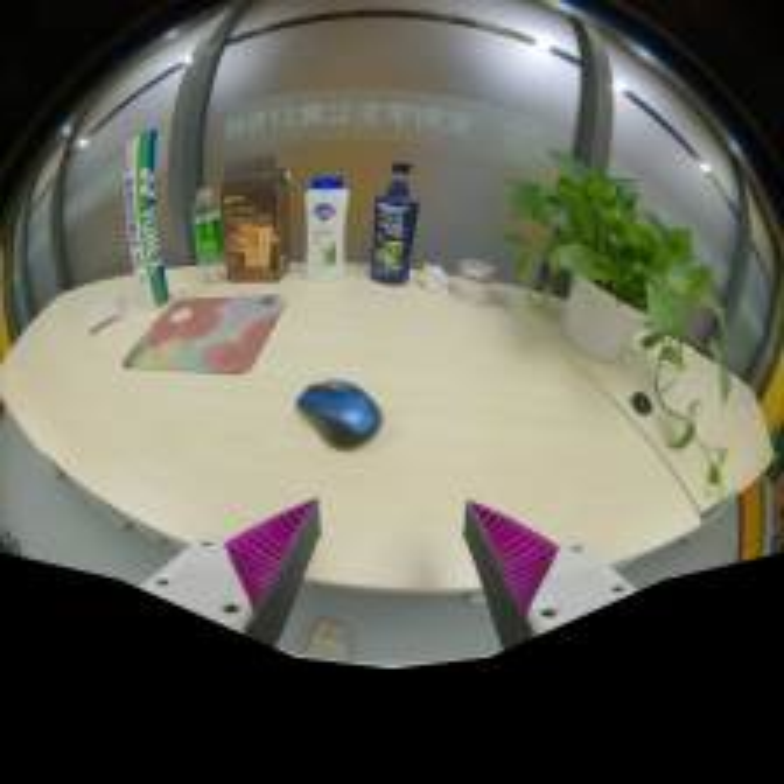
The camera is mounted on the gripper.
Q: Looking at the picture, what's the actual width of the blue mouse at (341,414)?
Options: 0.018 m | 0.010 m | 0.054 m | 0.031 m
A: 0.054 m
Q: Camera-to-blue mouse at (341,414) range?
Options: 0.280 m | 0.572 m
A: 0.280 m
